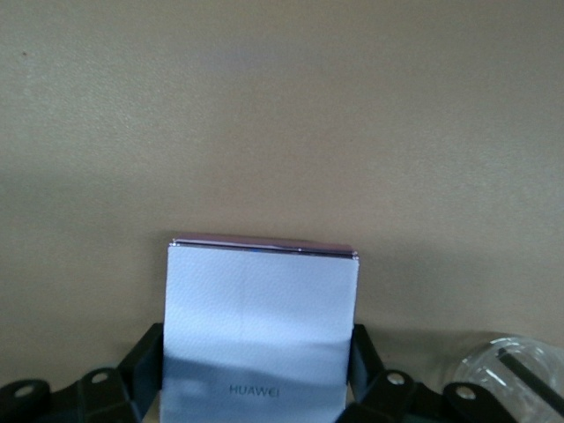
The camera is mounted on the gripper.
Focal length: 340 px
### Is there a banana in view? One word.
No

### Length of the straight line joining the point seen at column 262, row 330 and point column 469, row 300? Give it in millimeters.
106 millimetres

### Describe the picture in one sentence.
A black gripper holds a white Huawei box above a plain beige surface, with a clear plastic object partly in view at the lower right.

